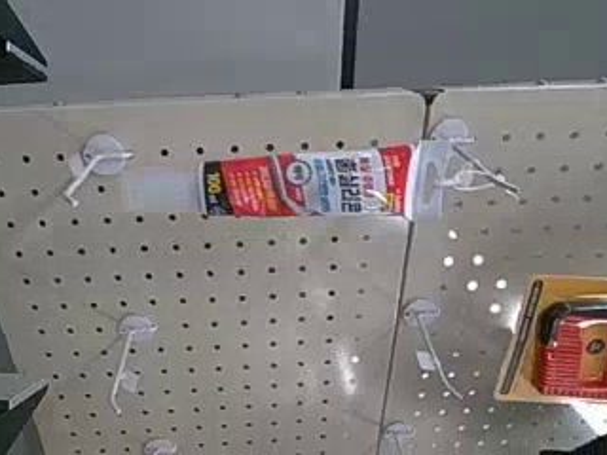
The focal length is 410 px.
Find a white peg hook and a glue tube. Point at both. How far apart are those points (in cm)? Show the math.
White peg hook: at (101, 160), depth ~ 33.7 cm
Glue tube: at (368, 181), depth ~ 24.9 cm
Gap in the image plane ~ 19.5 cm
Depth gap = 33.7 - 24.9 = 8.8 cm
Straight-line distance = sqrt(gap in the image plane**2 + depth gap**2) = sqrt(19.5**2 + 8.8**2) = 21.4 cm
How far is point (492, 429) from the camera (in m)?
0.490
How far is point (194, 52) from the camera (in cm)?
33.2
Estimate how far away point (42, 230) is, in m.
0.364
